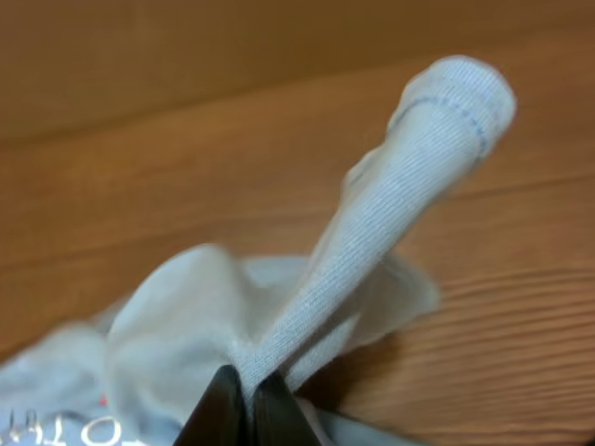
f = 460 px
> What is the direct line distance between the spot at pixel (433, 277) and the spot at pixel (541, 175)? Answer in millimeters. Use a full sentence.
The real-world distance between the spot at pixel (433, 277) and the spot at pixel (541, 175) is approximately 144mm.
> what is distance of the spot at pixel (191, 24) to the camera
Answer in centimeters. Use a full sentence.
The z-distance from the camera to the spot at pixel (191, 24) is 42.2cm.
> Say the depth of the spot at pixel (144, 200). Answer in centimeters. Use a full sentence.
The distance from the camera to the spot at pixel (144, 200) is 49.9cm.
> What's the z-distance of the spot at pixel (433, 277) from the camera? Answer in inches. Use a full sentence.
The spot at pixel (433, 277) appears at a camera distance of 17.2in.
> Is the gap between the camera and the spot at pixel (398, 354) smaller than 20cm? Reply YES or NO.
NO
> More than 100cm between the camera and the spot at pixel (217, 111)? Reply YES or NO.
NO
